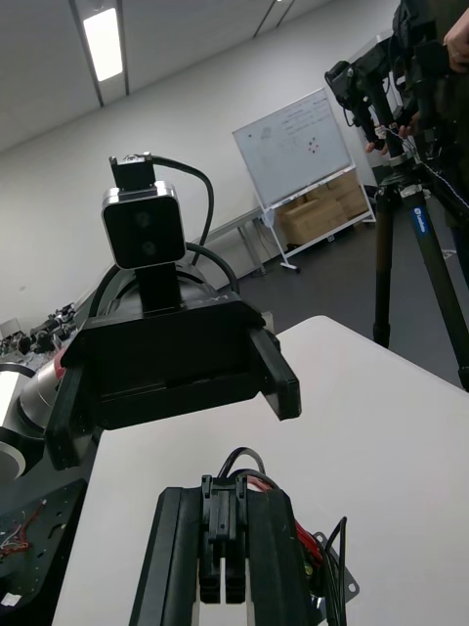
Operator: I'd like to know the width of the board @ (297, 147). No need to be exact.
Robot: 116 cm
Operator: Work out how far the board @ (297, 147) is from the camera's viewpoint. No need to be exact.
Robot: 442 cm
